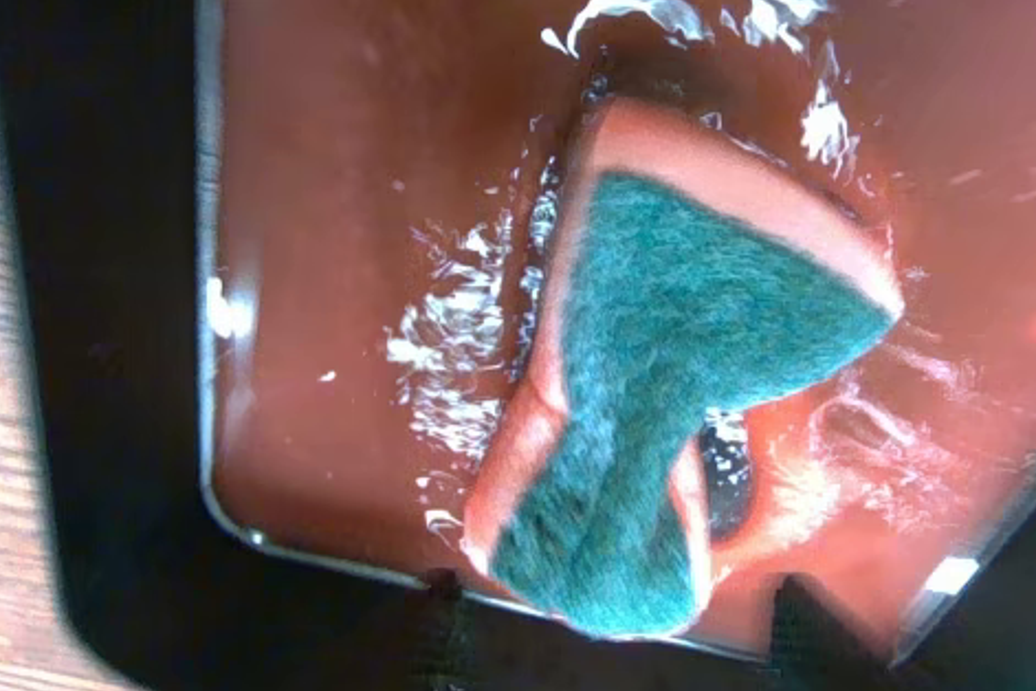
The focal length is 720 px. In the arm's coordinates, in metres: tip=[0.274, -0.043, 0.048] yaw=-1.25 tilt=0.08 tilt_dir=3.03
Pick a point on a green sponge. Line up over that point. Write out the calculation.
Green sponge: at (711, 320)
Going straight down, the gripper lands at: (620, 467)
Offset right in the image ~ 0.013 m
Offset up in the image ~ 0.029 m
Image right, in the arm's axes = (cos(yaw), sin(yaw)) = (cos(-1.25), sin(-1.25)) = (0.315, -0.949)
Image up, in the arm's axes = (-sin(yaw), cos(yaw)) = (0.949, 0.315)
Move = offset right * image right + offset up * image up = 0.013 * (0.315, -0.949) + 0.029 * (0.949, 0.315) = (0.032, -0.003) m
Target = tip + move = (0.274, -0.043) + (0.032, -0.003) = (0.306, -0.046) m
Distance to move = sqrt(0.032**2 + (-0.003)**2) = 0.032 m
Lined up already (within 0.02 m)? 0.032 >= 0.02, so no
